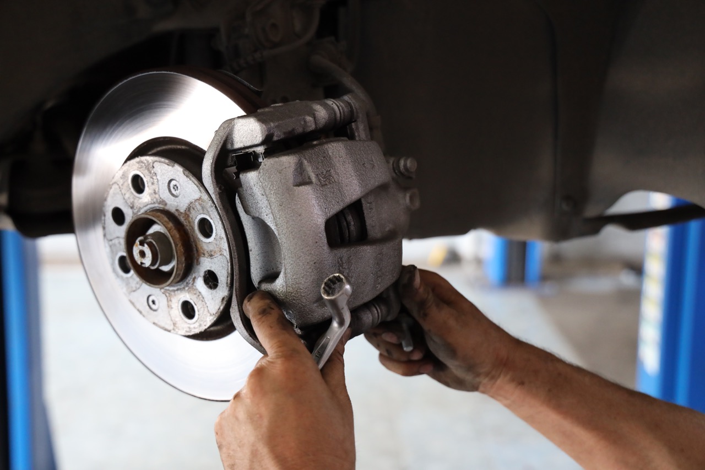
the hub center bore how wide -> 2.5 in.
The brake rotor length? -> 11.0 in.
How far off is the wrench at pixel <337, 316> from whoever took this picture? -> 27.7 in.
